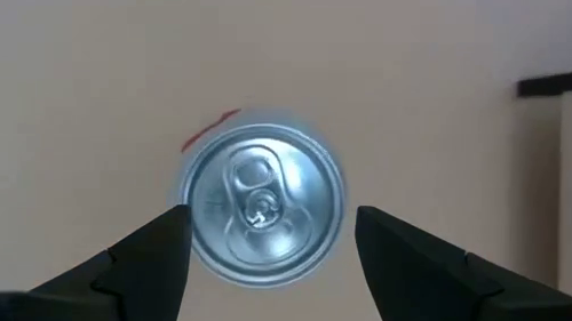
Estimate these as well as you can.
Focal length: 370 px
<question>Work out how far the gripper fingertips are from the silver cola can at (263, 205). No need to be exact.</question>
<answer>Looks like 1 centimeter.</answer>
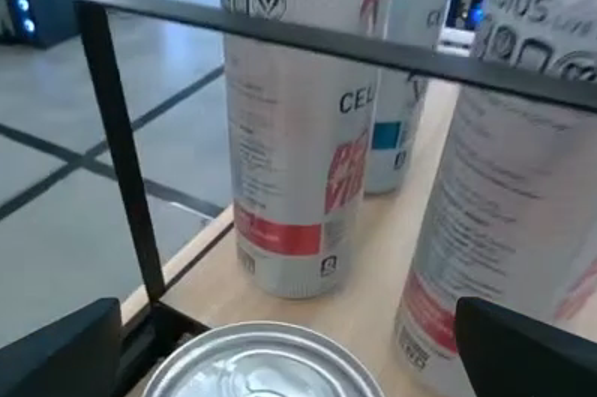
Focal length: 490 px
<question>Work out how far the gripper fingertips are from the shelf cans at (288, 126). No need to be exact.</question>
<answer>Looks like 8 centimeters.</answer>
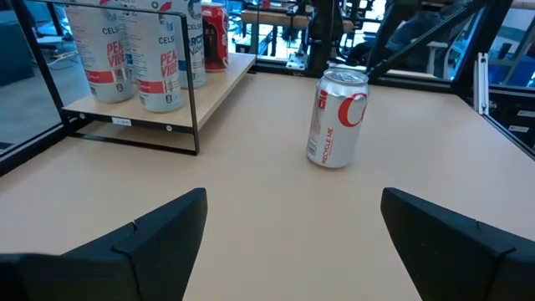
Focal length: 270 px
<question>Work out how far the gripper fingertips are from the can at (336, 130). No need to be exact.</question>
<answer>Looks like 26 centimeters.</answer>
